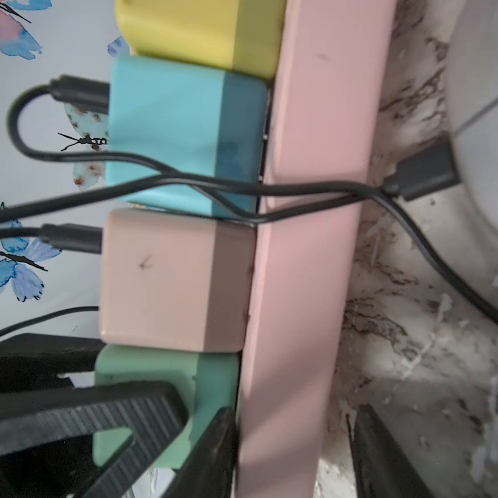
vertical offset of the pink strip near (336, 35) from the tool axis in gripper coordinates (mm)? Up 101 mm.
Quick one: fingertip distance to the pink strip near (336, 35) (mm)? 104 mm.
